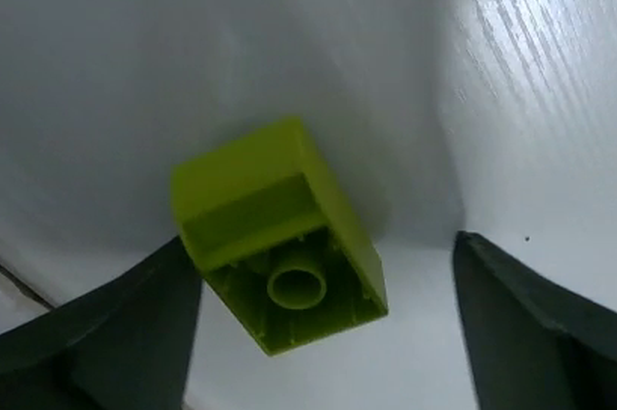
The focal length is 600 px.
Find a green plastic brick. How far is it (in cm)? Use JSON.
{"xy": [272, 234], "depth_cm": 12.2}
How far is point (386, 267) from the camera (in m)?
0.156
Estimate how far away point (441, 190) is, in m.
0.144
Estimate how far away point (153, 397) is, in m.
0.107
